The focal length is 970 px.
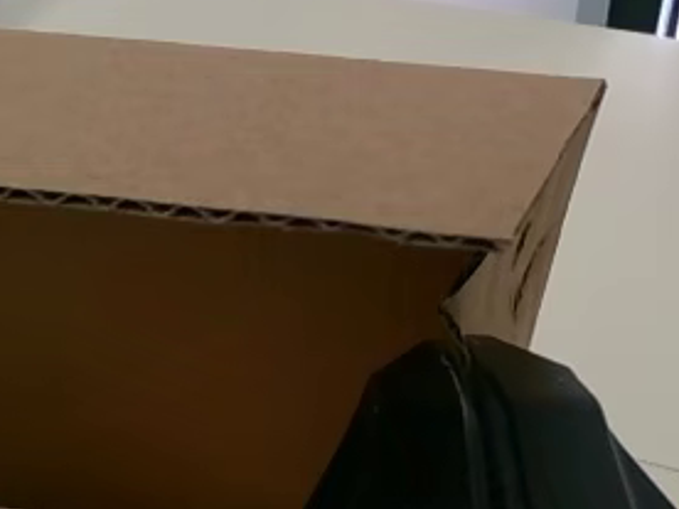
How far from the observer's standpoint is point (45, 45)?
0.445 feet

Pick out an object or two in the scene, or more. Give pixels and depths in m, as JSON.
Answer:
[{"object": "lid", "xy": [87, 178], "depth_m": 0.098}]

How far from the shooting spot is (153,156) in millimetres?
102

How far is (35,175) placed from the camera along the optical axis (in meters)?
0.10

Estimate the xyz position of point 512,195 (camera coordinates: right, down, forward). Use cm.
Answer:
(1.7, -0.6, 9.4)

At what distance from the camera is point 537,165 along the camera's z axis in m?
0.10

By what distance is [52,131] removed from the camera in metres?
0.11

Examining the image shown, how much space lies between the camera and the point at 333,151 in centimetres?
10.1

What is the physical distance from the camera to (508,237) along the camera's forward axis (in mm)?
89

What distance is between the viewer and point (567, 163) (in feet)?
0.35

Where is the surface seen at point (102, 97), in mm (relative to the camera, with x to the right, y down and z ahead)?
(-28, -19, 117)
